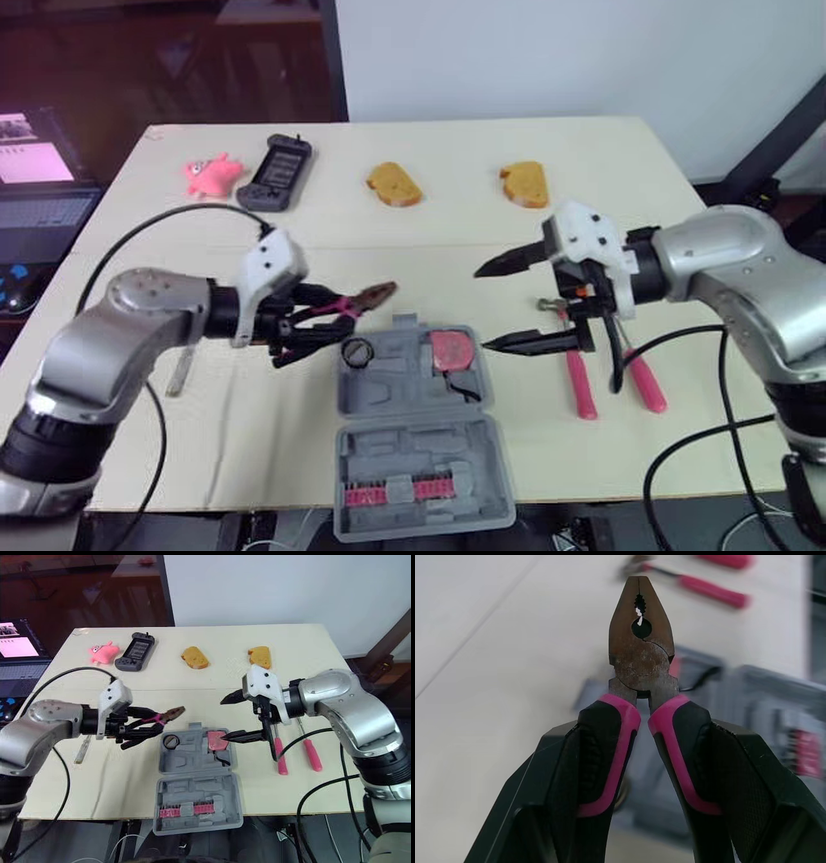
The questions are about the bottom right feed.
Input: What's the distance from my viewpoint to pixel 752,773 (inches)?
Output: 2.4 in
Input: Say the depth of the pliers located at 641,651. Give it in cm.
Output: 10.6 cm
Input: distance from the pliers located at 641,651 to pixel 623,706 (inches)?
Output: 1.1 in
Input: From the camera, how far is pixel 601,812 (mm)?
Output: 77 mm
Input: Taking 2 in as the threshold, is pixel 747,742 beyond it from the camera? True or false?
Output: true
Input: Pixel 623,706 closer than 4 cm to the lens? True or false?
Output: false
